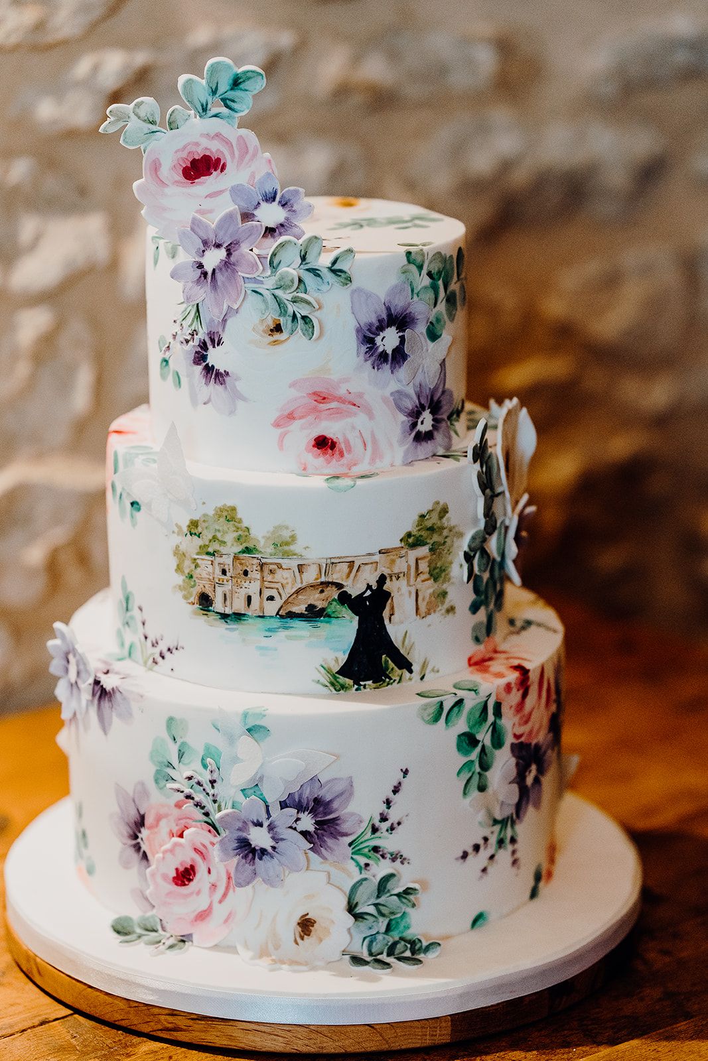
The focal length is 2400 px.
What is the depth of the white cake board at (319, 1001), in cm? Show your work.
Opposite edges: (7, 925), (635, 918)
True size ≈ 30.2 cm
Size in the image = √((635 − 7)² + (925 − 918)²) = 628 px
Depth = focal length × true size / size in the image = 2400 × 30.2 / 628 = 115.4 cm
